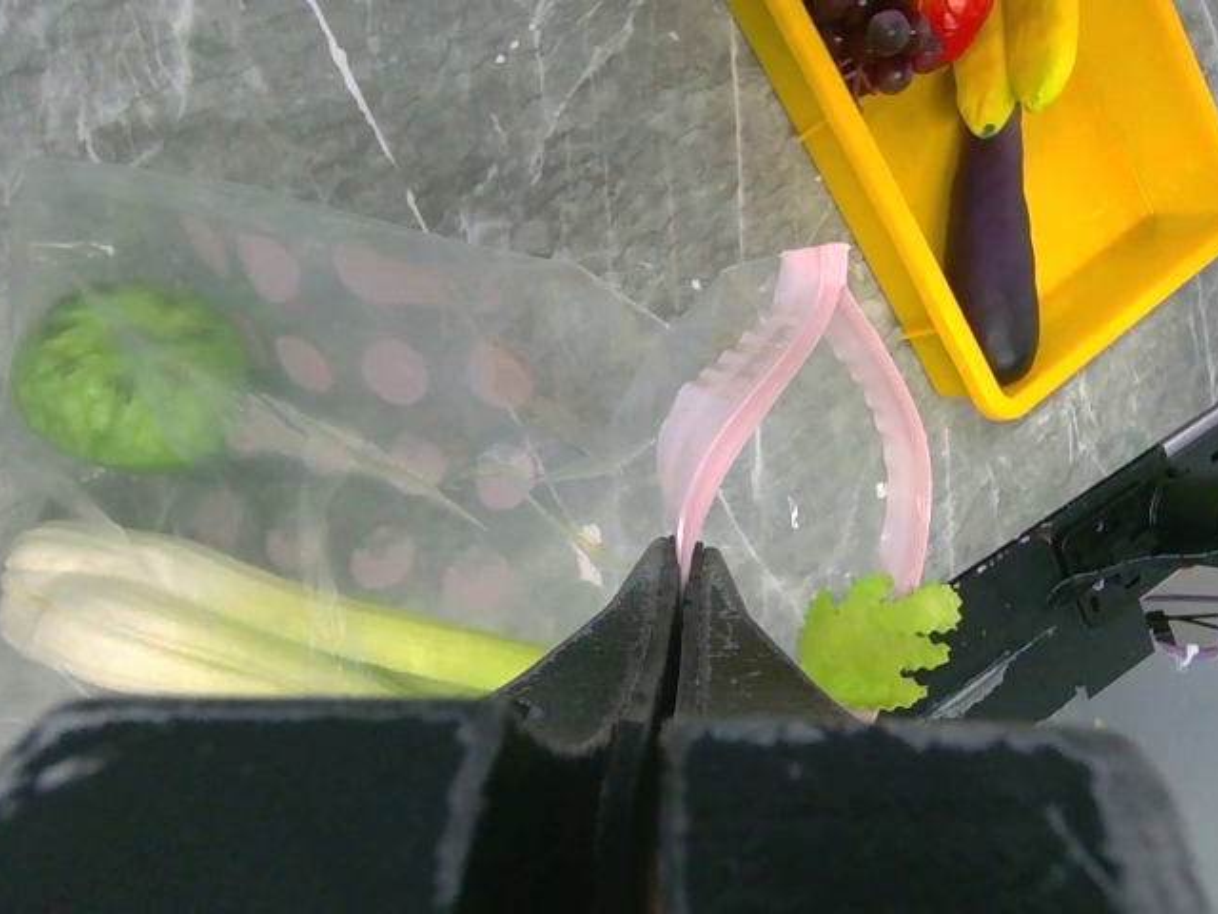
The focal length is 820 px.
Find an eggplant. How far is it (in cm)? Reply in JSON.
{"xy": [986, 233], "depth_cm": 45.4}
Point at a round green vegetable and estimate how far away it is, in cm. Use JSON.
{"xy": [130, 372], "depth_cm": 32.0}
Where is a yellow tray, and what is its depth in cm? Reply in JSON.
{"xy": [1139, 195], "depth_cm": 55.5}
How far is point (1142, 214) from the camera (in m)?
0.56
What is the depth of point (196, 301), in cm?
35.1
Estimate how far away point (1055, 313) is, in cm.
50.0
